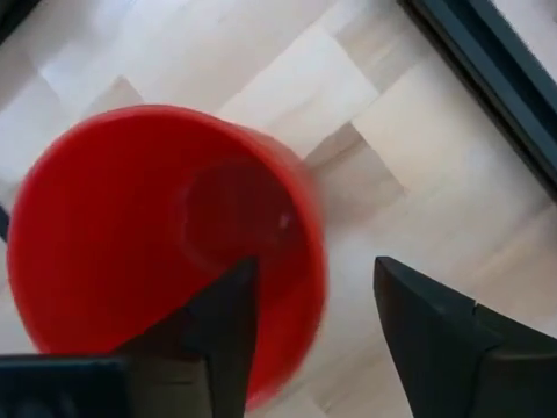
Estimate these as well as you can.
Checking: how far is the red mug at pixel (142, 232) from my camera right now? ~166mm
Which has more distance from the camera: point (490, 78) or point (340, 81)? point (340, 81)
How much distance separates the camera from point (316, 171)? ~181mm
Check whether the distance from the camera to point (302, 175) exceeds 300mm. no
Estimate depth: point (277, 143). ~178mm
How far is it from point (340, 81) over to the red mug at pixel (142, 232)? ~112mm
